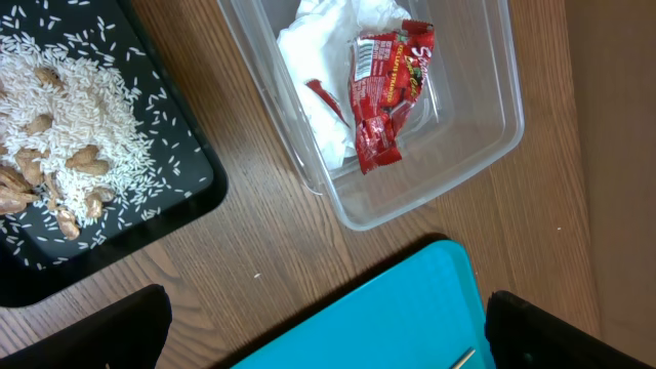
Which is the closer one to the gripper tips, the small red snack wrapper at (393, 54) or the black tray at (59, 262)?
Between the black tray at (59, 262) and the small red snack wrapper at (393, 54), the end-of-arm tool is nearest to the small red snack wrapper.
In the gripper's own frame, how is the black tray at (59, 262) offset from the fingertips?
In the end effector's frame, the offset from the fingertips to the black tray at (59, 262) is 22.4 cm left, 10.6 cm down and 14.6 cm forward.
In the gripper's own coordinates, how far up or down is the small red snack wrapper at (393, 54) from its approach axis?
For the arm to point straight at the small red snack wrapper at (393, 54), its up/down shift in the gripper's own frame is 4.9 cm up.
